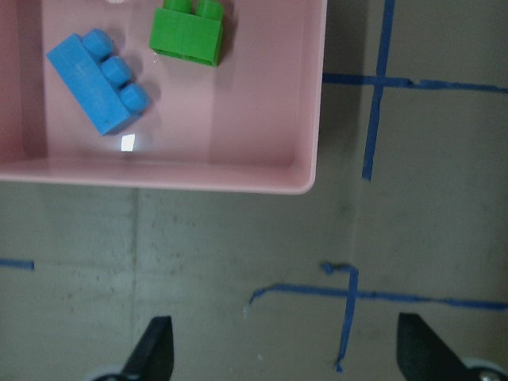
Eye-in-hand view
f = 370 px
**If you want to line up with the green brick, is it a left or a right move?**
left

**What advance is still needed to bring the fingertips level with the green brick? Give it in m.**
0.211

**how far up or down should you move the gripper, in its own frame, to line up on the green brick? Give it in m. Positive means down.**
-0.182

